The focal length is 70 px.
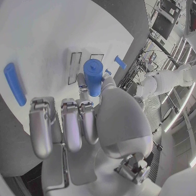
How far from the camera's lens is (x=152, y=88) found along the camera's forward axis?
0.292 metres

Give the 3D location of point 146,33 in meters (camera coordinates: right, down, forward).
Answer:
(0.328, -0.344, 0.320)

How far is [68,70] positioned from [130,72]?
665 millimetres

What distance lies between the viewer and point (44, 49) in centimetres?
6.7

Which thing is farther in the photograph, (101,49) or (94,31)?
(101,49)

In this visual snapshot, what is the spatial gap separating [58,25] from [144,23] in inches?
14.84

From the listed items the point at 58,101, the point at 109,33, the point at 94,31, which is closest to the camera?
the point at 94,31

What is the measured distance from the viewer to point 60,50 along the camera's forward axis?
3.40 inches

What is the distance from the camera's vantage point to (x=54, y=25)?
5.8 centimetres

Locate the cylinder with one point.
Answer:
[91,76]

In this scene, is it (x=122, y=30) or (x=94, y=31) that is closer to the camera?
(x=94, y=31)

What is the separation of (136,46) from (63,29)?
421 millimetres

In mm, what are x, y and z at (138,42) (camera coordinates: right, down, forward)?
(238, -260, 314)

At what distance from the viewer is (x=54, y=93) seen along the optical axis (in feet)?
0.435

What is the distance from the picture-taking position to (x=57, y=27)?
0.062 meters

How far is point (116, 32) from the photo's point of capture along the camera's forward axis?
0.468 feet

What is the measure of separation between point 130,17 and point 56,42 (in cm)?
20.2

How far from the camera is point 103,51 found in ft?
0.523
